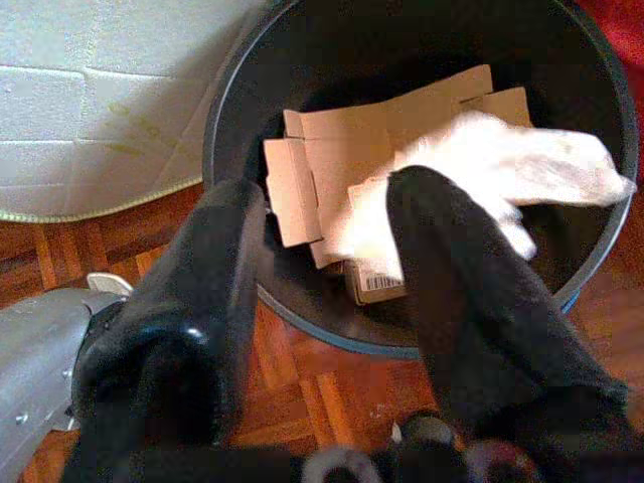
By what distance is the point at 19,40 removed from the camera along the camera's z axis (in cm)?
28.0

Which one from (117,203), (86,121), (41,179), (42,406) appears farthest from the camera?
(117,203)

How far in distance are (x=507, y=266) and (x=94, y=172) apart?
51.7cm

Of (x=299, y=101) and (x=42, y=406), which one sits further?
(x=299, y=101)

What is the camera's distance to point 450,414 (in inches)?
2.75

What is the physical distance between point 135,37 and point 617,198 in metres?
0.356

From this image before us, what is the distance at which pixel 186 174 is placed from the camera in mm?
558

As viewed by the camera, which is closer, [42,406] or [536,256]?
[42,406]

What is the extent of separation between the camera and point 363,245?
377 millimetres

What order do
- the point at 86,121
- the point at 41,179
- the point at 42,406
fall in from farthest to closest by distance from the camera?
the point at 41,179 > the point at 86,121 > the point at 42,406

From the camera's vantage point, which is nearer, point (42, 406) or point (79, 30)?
point (42, 406)

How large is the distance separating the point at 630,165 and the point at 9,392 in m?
0.365

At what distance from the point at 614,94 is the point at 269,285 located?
266 millimetres

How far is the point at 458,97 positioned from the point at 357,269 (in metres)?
0.181

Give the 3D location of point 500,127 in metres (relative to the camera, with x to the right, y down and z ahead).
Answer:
(0.145, -0.091, 0.324)

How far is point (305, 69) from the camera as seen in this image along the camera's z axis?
363mm

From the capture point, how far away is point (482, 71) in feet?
1.116

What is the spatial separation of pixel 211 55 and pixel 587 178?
311mm

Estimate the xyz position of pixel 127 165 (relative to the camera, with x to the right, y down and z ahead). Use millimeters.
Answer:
(-235, -90, 486)

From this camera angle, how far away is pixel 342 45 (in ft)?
1.171

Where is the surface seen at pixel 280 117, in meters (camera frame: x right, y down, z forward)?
(-0.039, -0.116, 0.381)

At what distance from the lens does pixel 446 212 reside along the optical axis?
71 millimetres

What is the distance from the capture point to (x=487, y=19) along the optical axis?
0.307 m
